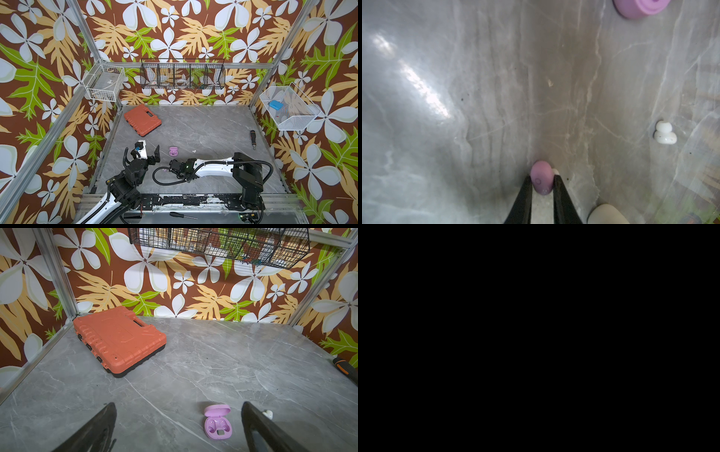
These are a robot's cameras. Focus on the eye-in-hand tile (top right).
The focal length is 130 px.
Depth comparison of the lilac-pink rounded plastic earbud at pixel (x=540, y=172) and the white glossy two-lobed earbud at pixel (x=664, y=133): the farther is the white glossy two-lobed earbud.
